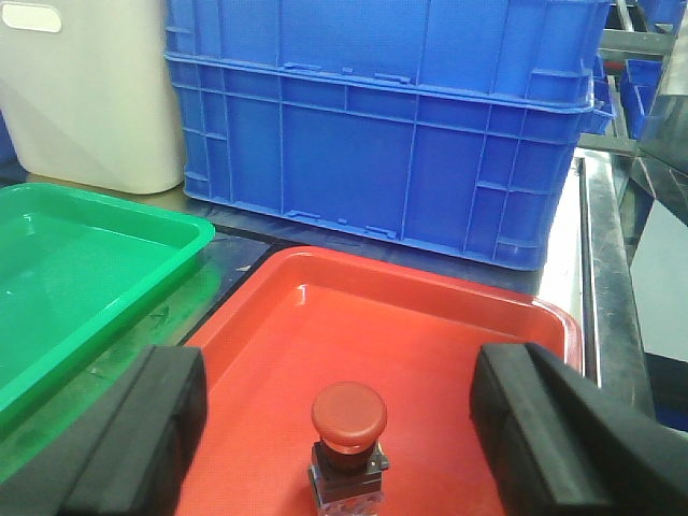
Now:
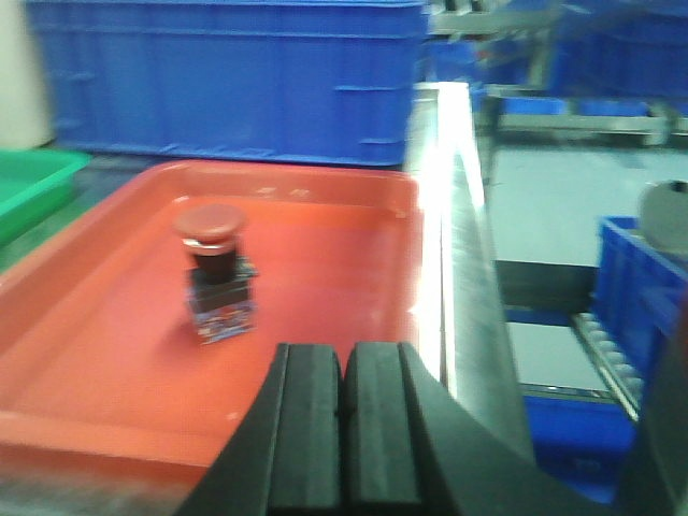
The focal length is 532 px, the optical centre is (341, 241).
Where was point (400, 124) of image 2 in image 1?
[543, 227]
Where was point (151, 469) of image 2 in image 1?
out of view
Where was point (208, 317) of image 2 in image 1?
[331, 505]
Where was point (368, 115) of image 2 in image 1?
[507, 215]
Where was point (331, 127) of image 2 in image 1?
[463, 220]
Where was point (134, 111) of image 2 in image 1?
[261, 174]
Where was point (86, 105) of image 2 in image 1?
[215, 163]
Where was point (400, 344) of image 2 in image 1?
out of view
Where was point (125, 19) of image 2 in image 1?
[265, 89]
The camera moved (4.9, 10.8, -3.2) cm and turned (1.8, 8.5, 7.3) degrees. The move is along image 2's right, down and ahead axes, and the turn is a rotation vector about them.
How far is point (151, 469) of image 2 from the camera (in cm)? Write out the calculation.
Match in image 1: out of view, so can't triangulate
Depth by eye ≈ 21.9 cm
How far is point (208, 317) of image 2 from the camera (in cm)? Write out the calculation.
Match in image 1: (331, 505)
Lens distortion: small
With the camera's turn undone = (331, 505) rotated by (-1.8, -8.5, -7.3) degrees = (287, 533)
Shift in y = 533 − 317 = 216 px
Pixels from centre = 533 − 241 = 292 px
Depth = (focal length × move down − pixels from centre × move ahead) / shift = (532 × 10.8 − 292 × (-3.2)) / 216 = (5745.6 − (-934.4)) / 216 = 6680 / 216 = 30.9 cm
